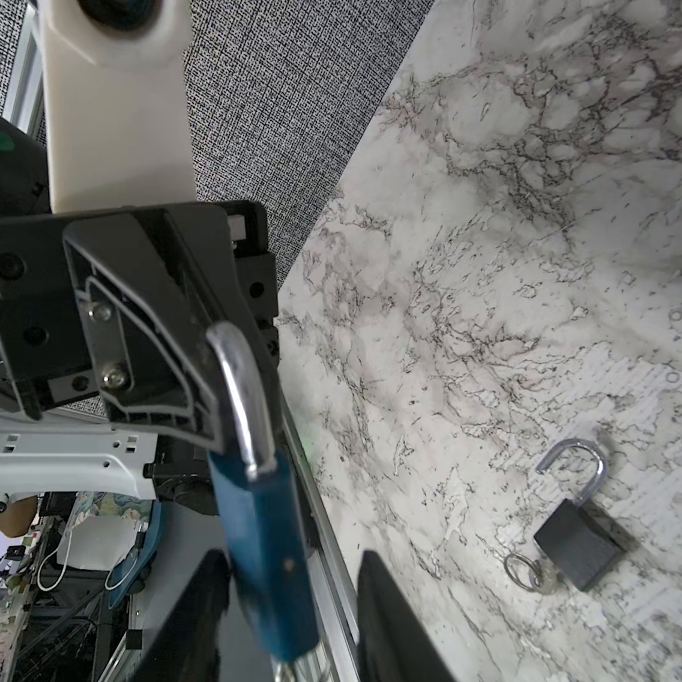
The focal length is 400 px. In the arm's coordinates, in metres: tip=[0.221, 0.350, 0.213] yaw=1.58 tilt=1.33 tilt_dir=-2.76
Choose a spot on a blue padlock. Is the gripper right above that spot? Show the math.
Blue padlock: pixel (270, 560)
Going straight down, the gripper lands at: (647, 618)
Error right in the image ≈ 0.015 m, ignoring height (the point only appears left of the landing spot because of the viewpoint)
Error up in the image ≈ -0.002 m
Image right, in the arm's axes = (cos(yaw), sin(yaw)) = (cos(1.58), sin(1.58)) = (-0.009, 1.000)
Image up, in the arm's axes = (-sin(yaw), cos(yaw)) = (-1.000, -0.009)
Move = error right × image right + error up × image up = 0.015 × (-0.009, 1.000) + (-0.002) × (-1.000, -0.009) = (0.002, 0.015) m
Goal = tip + move = (0.221, 0.350) + (0.002, 0.015) = (0.223, 0.365) m
Length of the move = √(0.002² + 0.015²) = 0.015 m
Lined up (within 0.02 m)? 0.015 < 0.02, so yes
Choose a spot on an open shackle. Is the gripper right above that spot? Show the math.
Open shackle: pixel (600, 463)
Going straight down, the gripper lands at: (647, 618)
Error right in the image ≈ 0.013 m, ignoring height (the point only appears left of the landing spot because of the viewpoint)
Error up in the image ≈ 0.062 m
Image right, in the arm's axes = (cos(yaw), sin(yaw)) = (cos(1.58), sin(1.58)) = (-0.009, 1.000)
Image up, in the arm's axes = (-sin(yaw), cos(yaw)) = (-1.000, -0.009)
Move = error right × image right + error up × image up = 0.013 × (-0.009, 1.000) + 0.062 × (-1.000, -0.009) = (-0.062, 0.012) m
Goal = tip + move = (0.221, 0.350) + (-0.062, 0.012) = (0.159, 0.362) m
Length of the move = √((-0.062)² + 0.012²) = 0.063 m
Lined up (within 0.02 m)? 0.063 ≥ 0.02, so no
